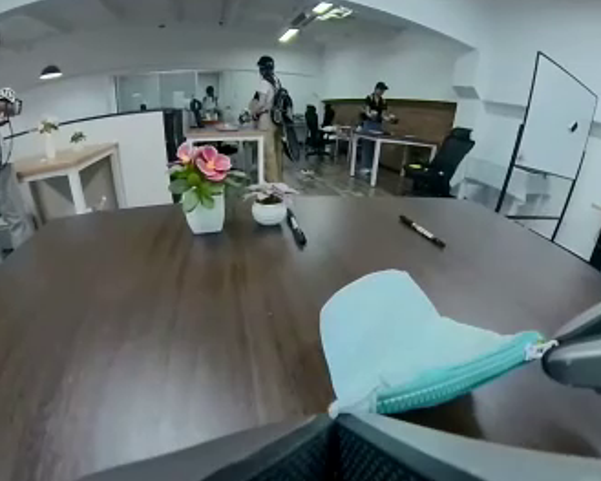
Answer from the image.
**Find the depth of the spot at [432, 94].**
3.47 m

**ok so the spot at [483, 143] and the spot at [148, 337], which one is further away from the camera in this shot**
the spot at [483, 143]

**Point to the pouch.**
[395, 328]

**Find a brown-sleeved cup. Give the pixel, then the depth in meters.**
no brown-sleeved cup visible

